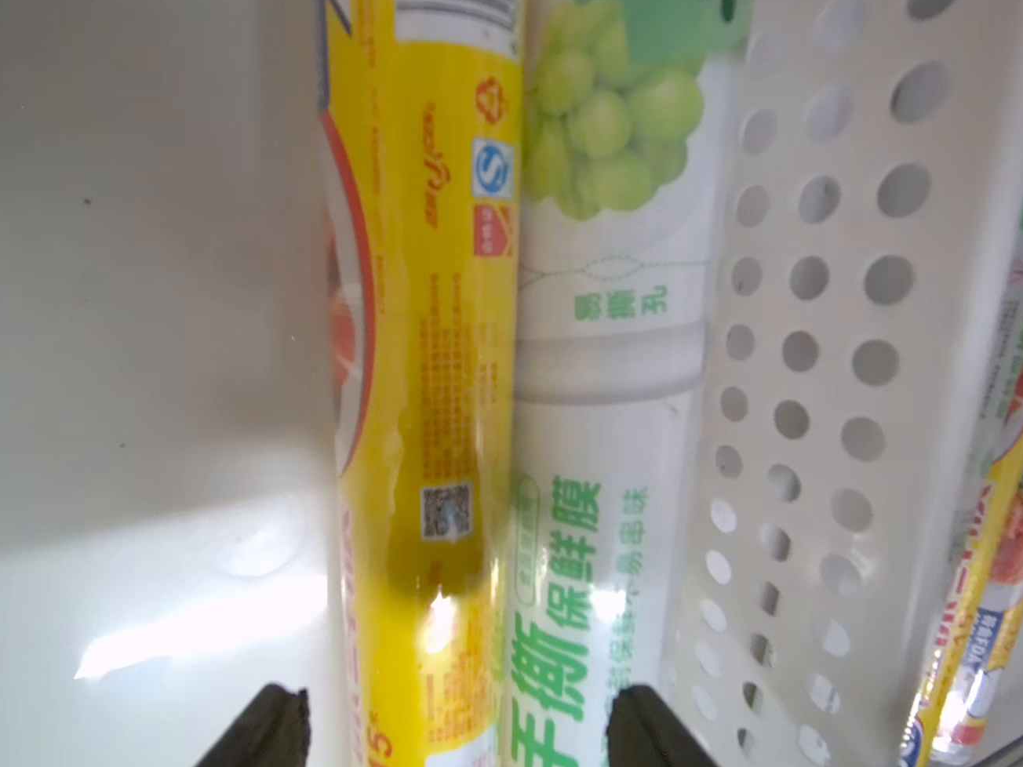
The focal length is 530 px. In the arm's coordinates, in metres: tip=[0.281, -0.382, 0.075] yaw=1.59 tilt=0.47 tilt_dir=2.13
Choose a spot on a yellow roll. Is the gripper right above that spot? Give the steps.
Yellow roll: pixel (427, 354)
Spot straight below the gripper: (423, 645)
Offset right in the image ≈ 0.001 m
Offset up in the image ≈ 0.058 m
Image right, in the arm's axes = (cos(yaw), sin(yaw)) = (cos(1.59), sin(1.59)) = (-0.019, 1.000)
Image up, in the arm's axes = (-sin(yaw), cos(yaw)) = (-1.000, -0.019)
Move = offset right × image right + offset up × image up = 0.001 × (-0.019, 1.000) + 0.058 × (-1.000, -0.019) = (-0.058, 0.000) m
New position = tip + move = (0.281, -0.382) + (-0.058, 0.000) = (0.223, -0.382) m
Length of the move = √((-0.058)² + 0.000²) = 0.058 m
Lined up (within 0.02 m)? 0.058 ≥ 0.02, so no
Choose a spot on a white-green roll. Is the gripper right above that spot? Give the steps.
White-green roll: pixel (603, 336)
Spot straight below the gripper: (423, 645)
Offset right in the image ≈ 0.040 m
Offset up in the image ≈ 0.060 m
Image right, in the arm's axes = (cos(yaw), sin(yaw)) = (cos(1.59), sin(1.59)) = (-0.019, 1.000)
Image up, in the arm's axes = (-sin(yaw), cos(yaw)) = (-1.000, -0.019)
Move = offset right × image right + offset up × image up = 0.040 × (-0.019, 1.000) + 0.060 × (-1.000, -0.019) = (-0.061, 0.039) m
New position = tip + move = (0.281, -0.382) + (-0.061, 0.039) = (0.220, -0.343) m
Length of the move = √((-0.061)² + 0.039²) = 0.072 m
Lined up (within 0.02 m)? 0.072 ≥ 0.02, so no
